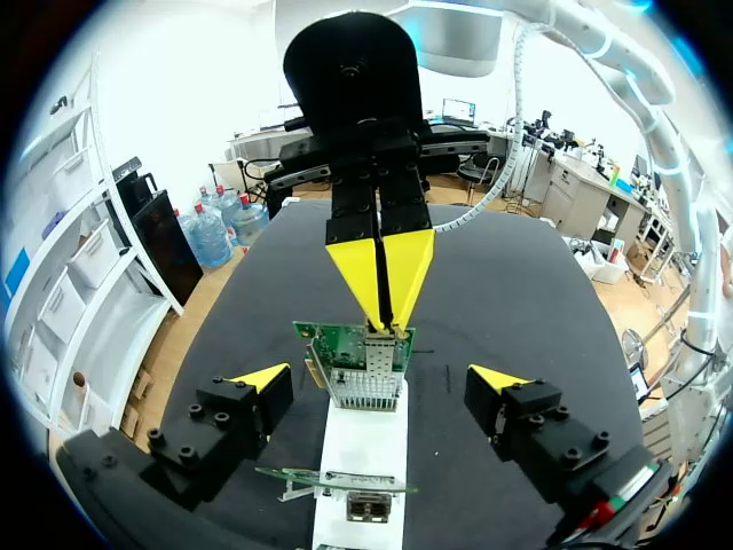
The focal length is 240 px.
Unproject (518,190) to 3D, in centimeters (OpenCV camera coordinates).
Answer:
(141.2, -90.0, 200.9)

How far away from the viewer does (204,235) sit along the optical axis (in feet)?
4.379

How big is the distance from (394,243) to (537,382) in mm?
85

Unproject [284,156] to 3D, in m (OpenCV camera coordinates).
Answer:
(-0.053, -0.070, 0.117)

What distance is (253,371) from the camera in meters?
0.247

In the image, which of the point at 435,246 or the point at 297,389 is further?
the point at 435,246

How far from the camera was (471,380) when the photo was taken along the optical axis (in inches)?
4.21

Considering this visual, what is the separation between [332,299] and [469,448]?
0.255m

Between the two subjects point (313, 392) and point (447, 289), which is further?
point (447, 289)

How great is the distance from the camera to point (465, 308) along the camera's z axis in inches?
12.52

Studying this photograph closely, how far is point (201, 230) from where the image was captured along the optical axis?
4.294 feet

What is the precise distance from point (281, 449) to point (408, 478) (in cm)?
12.8

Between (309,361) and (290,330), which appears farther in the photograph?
(290,330)

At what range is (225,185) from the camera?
1688mm

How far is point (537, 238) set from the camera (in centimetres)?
44.8

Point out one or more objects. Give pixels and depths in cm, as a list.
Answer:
- upright circuit board (356,364): 14.5 cm

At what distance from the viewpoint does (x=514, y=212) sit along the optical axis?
82.33 inches

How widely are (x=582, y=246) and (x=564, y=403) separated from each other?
1.891 m
